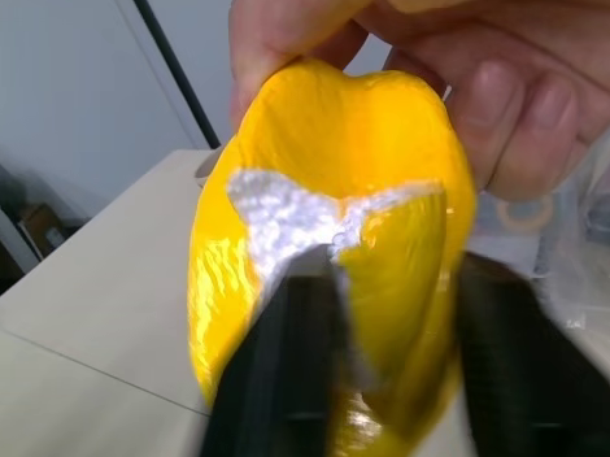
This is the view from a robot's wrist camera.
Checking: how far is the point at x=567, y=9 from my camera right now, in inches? 4.2 inches
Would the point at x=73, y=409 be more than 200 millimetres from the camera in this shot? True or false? true
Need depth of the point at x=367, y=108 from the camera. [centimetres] 11.7 centimetres
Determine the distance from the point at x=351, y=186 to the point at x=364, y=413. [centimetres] 4.4 centimetres
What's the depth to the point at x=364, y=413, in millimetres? 93 millimetres
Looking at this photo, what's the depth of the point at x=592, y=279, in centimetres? 32.5 centimetres
